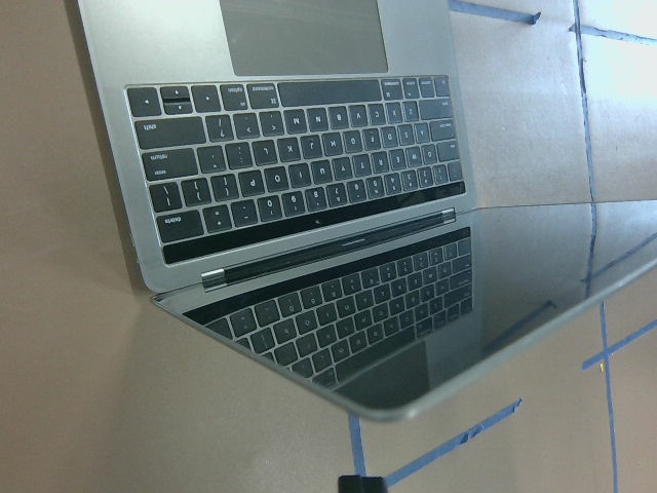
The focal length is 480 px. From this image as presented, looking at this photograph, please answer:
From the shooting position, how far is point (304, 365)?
142mm

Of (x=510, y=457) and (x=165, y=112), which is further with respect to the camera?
(x=510, y=457)

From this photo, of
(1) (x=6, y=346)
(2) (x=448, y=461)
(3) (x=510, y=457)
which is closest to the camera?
(1) (x=6, y=346)

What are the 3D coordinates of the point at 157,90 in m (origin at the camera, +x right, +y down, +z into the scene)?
(-0.102, -0.095, 0.285)

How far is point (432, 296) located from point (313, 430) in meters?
0.22

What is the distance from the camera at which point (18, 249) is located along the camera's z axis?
0.25 metres

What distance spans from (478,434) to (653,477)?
415 millimetres

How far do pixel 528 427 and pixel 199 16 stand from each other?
492 mm

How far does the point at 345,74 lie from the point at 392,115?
0.05 meters

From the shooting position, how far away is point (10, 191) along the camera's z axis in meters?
0.25

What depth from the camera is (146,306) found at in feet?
0.95

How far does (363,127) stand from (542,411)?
1.225ft

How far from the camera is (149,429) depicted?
290mm

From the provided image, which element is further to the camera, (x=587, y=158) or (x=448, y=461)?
(x=587, y=158)

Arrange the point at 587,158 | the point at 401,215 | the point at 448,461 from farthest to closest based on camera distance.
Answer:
the point at 587,158 > the point at 448,461 > the point at 401,215

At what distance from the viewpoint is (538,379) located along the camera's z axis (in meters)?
0.52

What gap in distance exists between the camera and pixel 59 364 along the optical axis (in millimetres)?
263

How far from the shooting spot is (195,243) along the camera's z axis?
29.6 cm

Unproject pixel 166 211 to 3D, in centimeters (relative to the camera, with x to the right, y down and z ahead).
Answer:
(-9.8, -2.3, 28.7)

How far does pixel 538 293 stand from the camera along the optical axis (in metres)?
0.15

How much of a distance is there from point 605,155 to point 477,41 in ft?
0.86

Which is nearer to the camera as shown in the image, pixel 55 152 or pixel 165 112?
pixel 55 152

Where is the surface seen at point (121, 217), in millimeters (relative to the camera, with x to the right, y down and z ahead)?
(-122, -19, 280)
